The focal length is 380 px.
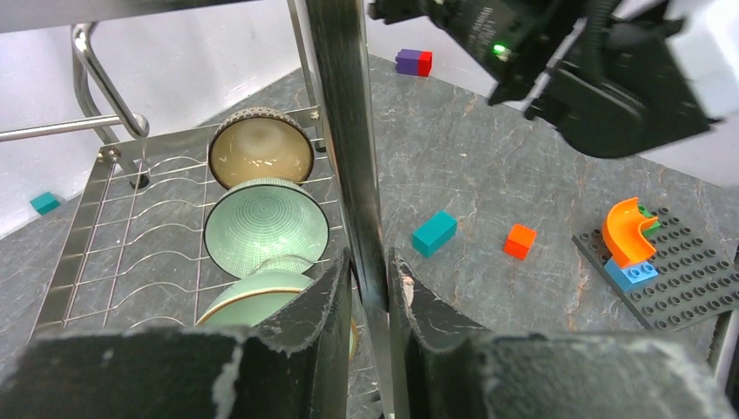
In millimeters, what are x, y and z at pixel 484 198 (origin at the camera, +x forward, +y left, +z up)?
(484, -140, 16)

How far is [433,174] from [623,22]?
32.7 centimetres

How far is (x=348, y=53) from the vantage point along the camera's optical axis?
0.236ft

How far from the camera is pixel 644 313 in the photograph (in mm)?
366

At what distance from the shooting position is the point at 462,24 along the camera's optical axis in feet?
0.749

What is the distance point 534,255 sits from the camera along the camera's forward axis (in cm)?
42.6

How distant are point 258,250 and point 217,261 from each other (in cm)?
3.9

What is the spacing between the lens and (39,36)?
436 mm

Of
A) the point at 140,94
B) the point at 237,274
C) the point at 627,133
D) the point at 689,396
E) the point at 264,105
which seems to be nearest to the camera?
the point at 689,396

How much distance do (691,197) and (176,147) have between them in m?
0.700

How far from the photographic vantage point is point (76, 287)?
1.372 ft

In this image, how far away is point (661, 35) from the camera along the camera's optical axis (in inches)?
6.77

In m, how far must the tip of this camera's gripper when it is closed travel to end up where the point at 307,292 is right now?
0.053

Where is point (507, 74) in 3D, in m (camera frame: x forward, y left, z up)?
(0.222, -0.078, 0.081)

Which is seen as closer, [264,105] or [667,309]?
[667,309]

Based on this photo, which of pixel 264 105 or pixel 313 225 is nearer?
pixel 313 225

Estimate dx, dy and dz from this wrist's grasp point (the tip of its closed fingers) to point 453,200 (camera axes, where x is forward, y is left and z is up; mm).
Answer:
(334, -102, 32)

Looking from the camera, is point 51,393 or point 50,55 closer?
point 51,393

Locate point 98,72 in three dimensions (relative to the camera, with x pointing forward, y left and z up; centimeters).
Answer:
(44.2, 32.8, 16.3)

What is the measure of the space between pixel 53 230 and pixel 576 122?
593 mm

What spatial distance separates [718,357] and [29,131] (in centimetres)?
77.4

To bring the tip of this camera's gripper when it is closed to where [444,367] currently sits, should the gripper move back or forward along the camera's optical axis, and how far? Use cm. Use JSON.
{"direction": "back", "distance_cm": 10.6}

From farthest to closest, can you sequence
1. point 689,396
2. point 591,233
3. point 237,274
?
point 591,233, point 237,274, point 689,396

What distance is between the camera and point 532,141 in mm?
552

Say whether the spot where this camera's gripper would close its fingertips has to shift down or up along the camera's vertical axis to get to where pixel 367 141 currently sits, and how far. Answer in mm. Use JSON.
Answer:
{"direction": "up", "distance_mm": 34}

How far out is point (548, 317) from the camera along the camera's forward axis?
377 millimetres

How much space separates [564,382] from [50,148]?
652mm
